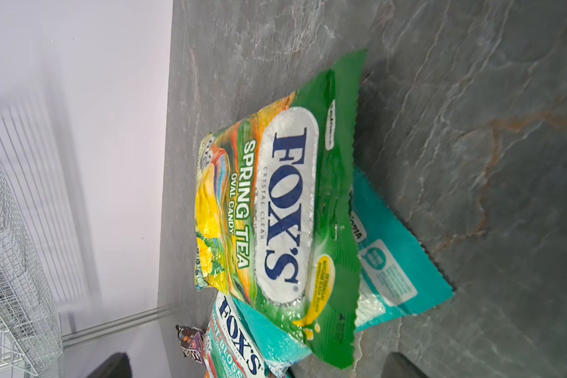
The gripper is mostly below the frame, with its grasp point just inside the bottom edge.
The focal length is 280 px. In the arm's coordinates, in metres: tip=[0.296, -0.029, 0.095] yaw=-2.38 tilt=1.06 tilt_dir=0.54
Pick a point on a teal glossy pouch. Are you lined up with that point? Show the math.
Teal glossy pouch: at (394, 272)
Where the gripper would land if lowered vertically: (348, 327)
Gap right in the picture ≈ -0.004 m
Gap up in the picture ≈ 0.013 m
Picture right, in the arm's axes = (cos(yaw), sin(yaw)) = (cos(-2.38), sin(-2.38)) = (-0.724, -0.690)
Picture up, in the arm's axes = (-sin(yaw), cos(yaw)) = (0.690, -0.724)
Move = gap right × picture right + gap up × picture up = -0.004 × (-0.724, -0.690) + 0.013 × (0.690, -0.724) = (0.012, -0.007) m
New position = tip + move = (0.296, -0.029) + (0.012, -0.007) = (0.308, -0.036) m
Length of the move = √(0.012² + (-0.007)²) = 0.014 m
Lined up (within 0.02 m)? 0.014 < 0.02, so yes
